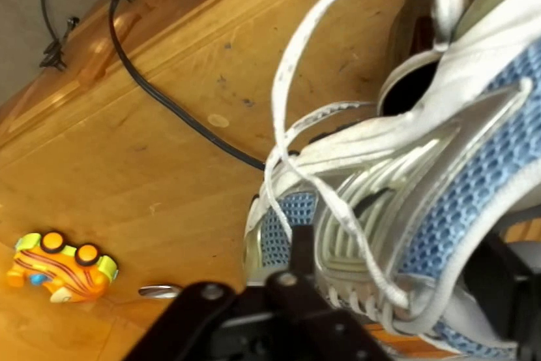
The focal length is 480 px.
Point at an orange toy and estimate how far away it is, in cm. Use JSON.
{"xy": [64, 269], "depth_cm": 59.5}
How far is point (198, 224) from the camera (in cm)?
52.3
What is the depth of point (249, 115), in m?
0.372
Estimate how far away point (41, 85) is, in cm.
55.5
